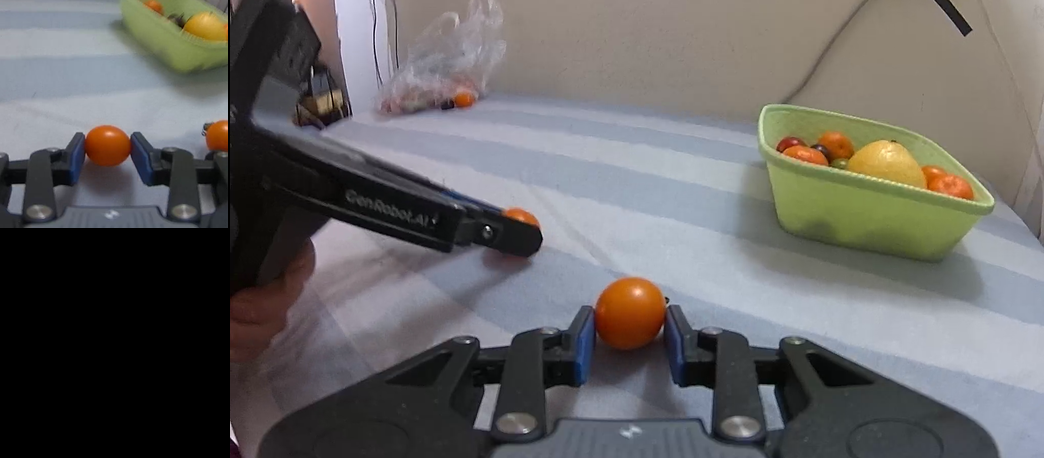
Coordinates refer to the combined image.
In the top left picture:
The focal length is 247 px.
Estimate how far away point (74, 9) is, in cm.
37.1
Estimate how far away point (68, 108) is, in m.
0.21
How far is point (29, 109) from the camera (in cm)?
19.5
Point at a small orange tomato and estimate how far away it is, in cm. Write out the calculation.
Position in the image: (107, 146)
Opposite edges: (108, 125), (108, 167)
Size in the image = 167 - 125 = 42 px
Actual size ≈ 2.5 cm
Distance = focal length · actual size / size in the image = 247 · 2.5 / 42 = 14.7 cm
